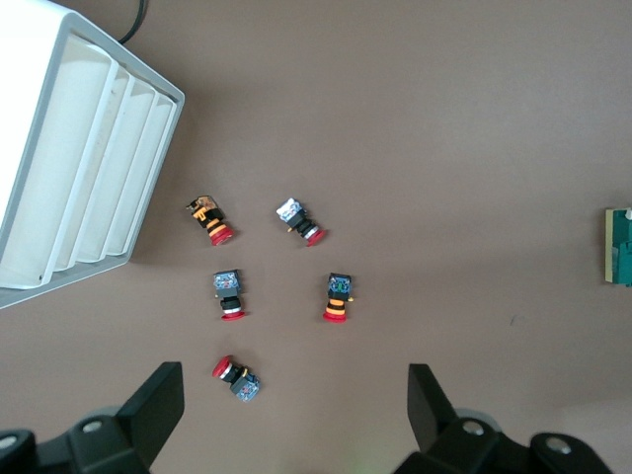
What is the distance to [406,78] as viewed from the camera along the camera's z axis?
0.598m

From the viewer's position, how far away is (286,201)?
0.619 meters

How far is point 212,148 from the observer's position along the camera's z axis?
607 mm

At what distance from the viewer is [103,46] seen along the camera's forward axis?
36.8cm

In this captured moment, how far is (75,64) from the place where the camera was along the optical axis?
1.141 ft

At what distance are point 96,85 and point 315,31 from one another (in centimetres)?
34.4

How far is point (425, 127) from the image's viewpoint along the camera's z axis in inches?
23.91

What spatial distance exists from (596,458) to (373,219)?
539 millimetres

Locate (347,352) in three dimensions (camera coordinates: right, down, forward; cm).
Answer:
(4.8, 18.8, 65.1)

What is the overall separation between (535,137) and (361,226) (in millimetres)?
314

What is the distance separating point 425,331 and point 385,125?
346 millimetres

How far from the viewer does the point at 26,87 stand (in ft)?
1.048

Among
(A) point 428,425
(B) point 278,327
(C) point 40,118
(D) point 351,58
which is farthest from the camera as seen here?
(B) point 278,327

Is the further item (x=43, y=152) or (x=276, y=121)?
(x=276, y=121)

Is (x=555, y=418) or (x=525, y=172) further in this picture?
(x=555, y=418)

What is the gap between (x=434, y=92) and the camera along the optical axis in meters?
0.601

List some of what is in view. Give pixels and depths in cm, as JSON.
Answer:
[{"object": "red pushbutton", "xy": [236, 376], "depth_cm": 63.5}]

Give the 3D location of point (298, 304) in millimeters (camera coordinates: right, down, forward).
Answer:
(-34, 106, 640)
